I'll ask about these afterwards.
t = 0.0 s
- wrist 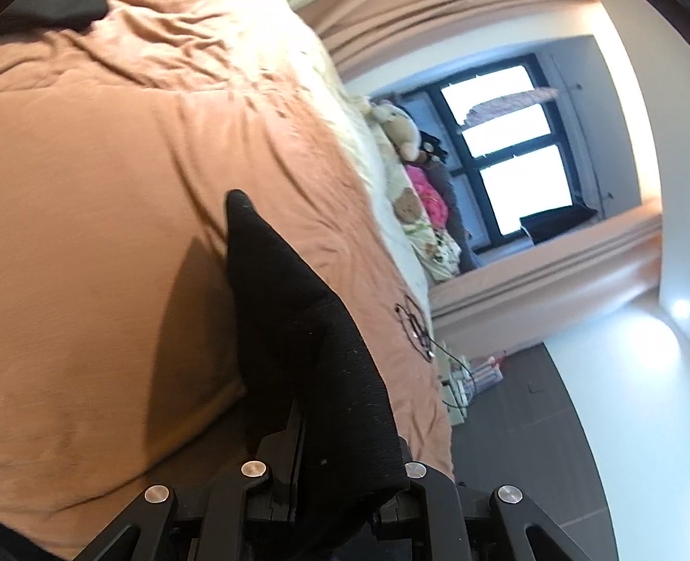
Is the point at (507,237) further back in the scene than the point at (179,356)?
Yes
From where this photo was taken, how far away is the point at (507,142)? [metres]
2.21 m
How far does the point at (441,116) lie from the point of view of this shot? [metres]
2.20 m
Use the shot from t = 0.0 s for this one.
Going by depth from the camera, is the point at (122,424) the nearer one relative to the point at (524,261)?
Yes
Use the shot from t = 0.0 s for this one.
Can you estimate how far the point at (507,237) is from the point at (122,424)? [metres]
2.98 m
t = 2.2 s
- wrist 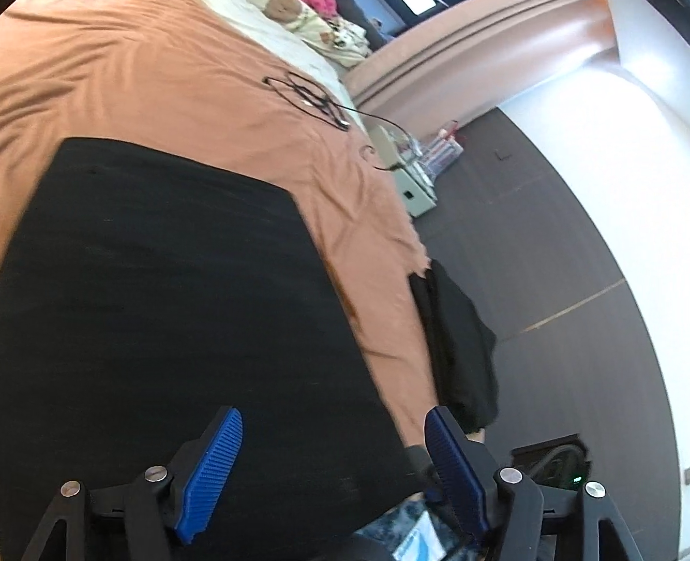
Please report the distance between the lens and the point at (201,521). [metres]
0.06 m
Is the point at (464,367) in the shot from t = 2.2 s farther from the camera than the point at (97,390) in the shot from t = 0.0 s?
Yes
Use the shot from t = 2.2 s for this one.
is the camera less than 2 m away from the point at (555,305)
Yes
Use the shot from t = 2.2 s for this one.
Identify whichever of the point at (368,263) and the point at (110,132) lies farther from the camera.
The point at (368,263)
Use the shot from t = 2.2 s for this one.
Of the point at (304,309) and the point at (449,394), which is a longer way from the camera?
The point at (449,394)
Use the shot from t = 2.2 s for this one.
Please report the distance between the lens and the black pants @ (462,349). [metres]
0.52 m
